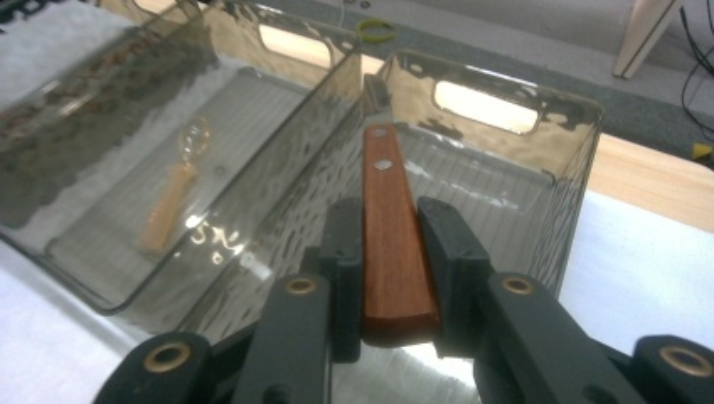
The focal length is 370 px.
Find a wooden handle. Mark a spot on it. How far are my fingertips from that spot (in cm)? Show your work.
Where the fingertips would meet: at (385, 223), depth ~ 11.2 cm
Wooden handle: at (159, 224), depth ~ 28.9 cm
Forward = object depth - fingertip depth = 28.9 - 11.2 = 17.7 cm
Right of the fingertips ~ -16.5 cm
Down from the fingertips ~ 1.1 cm
Straight-line distance = sqrt(forward**2 + right**2 + down**2) = sqrt(17.7**2 + (-16.5)**2 + 1.1**2) = 24.2 cm
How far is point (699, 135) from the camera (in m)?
1.148
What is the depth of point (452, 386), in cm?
22.2
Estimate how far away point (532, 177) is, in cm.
30.3
